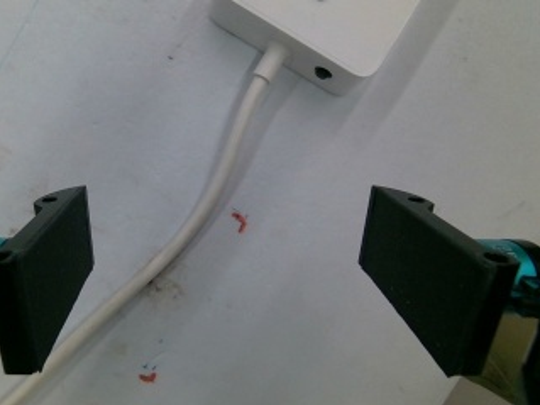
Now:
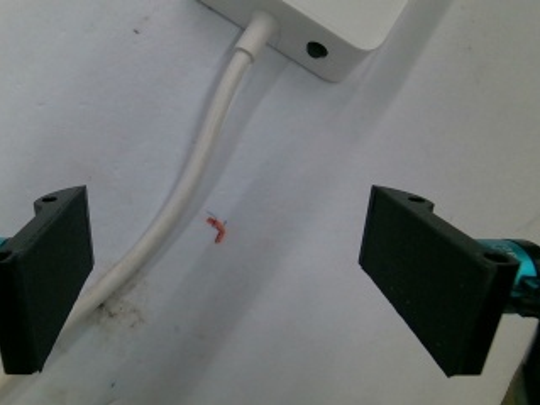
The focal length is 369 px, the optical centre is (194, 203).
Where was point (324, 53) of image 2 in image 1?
[329, 75]
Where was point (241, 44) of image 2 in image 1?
[259, 71]
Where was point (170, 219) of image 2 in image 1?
[202, 215]
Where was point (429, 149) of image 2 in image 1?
[422, 151]
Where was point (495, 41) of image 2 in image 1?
[489, 50]
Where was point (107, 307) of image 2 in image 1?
[155, 283]
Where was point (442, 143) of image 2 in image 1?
[435, 145]
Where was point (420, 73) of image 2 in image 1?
[418, 83]
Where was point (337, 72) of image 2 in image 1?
[342, 88]
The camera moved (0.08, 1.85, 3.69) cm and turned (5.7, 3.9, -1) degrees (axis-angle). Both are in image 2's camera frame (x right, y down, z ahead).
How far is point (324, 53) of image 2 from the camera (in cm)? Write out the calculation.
Match in image 1: (329, 75)
Lens distortion: small
Without the rotation = (329, 75) rotated by (-5.7, -3.9, 1) degrees = (300, 119)
Parallax in y = 119 - 53 = 66 px
Pixels from centre = 119 - 203 = -84 px
Depth = (focal length · move down - pixels from centre · move ahead) / parallax = (369 · 1.85 - (-84) · 3.69) / 66 = (682.65 - (-309.96)) / 66 = 992.61 / 66 = 15.0 cm
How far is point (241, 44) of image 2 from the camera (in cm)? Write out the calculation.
Match in image 1: (259, 71)
Lens distortion: small
Without the rotation = (259, 71) rotated by (-5.7, -3.9, 1) degrees = (234, 113)
Parallax in y = 113 - 44 = 69 px
Pixels from centre = 113 - 203 = -90 px
Depth = (focal length · move down - pixels from centre · move ahead) / parallax = (369 · 1.85 - (-90) · 3.69) / 69 = (682.65 - (-332.1)) / 69 = 1014.75 / 69 = 14.7 cm
